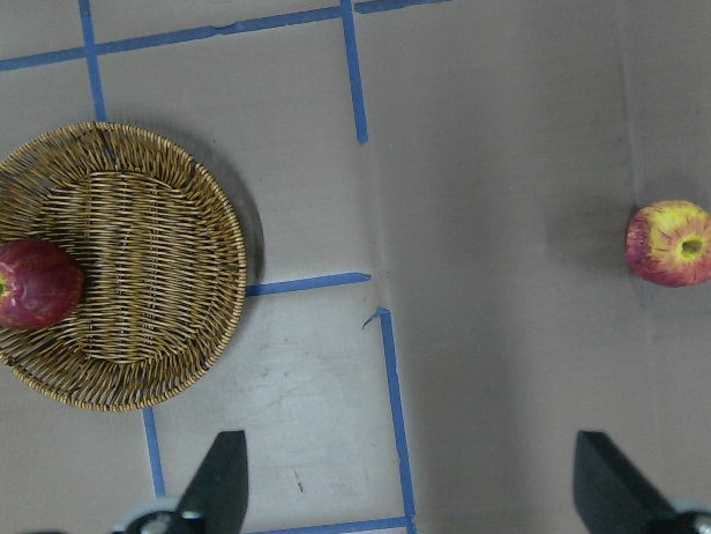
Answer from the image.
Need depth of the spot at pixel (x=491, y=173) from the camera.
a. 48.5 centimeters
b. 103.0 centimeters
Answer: a
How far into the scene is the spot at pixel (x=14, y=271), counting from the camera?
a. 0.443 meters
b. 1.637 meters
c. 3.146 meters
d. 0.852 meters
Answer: a
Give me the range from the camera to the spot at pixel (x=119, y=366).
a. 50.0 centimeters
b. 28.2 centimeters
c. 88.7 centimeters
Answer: a
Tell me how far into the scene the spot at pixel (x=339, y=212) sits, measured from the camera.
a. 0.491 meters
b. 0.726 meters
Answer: a
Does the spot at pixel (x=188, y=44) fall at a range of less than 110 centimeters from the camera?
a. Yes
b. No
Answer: a
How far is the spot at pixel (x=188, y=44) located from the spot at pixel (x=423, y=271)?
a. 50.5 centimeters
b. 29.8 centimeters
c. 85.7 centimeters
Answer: b
